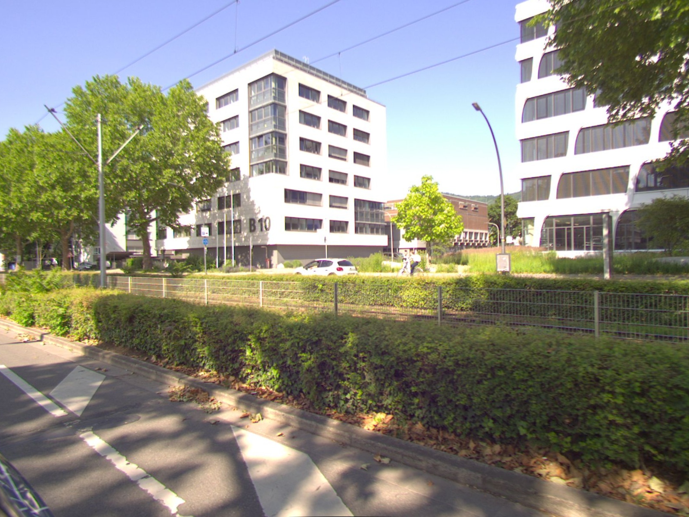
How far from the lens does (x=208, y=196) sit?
49.0 meters

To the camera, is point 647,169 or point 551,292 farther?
point 647,169

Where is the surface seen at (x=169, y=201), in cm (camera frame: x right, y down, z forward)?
(-1720, -544, 4239)

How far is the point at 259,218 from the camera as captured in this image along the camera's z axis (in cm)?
5205

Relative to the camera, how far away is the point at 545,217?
38072mm

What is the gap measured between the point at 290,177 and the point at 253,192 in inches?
195

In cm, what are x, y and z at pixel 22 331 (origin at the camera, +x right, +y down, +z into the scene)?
(-722, 160, 966)

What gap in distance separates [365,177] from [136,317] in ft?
191

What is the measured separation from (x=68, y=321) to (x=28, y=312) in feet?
8.80

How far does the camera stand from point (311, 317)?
34.2 feet

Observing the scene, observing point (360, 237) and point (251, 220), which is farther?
point (360, 237)

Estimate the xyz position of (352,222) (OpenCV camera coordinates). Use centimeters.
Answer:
(111, -491, 6079)

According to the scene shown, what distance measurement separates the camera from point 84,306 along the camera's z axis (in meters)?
8.25

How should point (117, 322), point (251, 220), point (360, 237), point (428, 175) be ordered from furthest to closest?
point (360, 237) > point (251, 220) > point (428, 175) > point (117, 322)

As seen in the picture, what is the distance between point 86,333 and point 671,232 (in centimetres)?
2797

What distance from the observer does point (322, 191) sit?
5636 centimetres

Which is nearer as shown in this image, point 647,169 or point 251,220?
point 647,169

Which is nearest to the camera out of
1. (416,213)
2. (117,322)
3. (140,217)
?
(117,322)

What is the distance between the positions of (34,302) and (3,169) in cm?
6041

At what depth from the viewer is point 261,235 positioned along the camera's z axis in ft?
170

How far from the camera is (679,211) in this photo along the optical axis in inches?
903

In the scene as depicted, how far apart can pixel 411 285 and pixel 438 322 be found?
2.37 metres

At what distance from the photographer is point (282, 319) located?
34.2ft
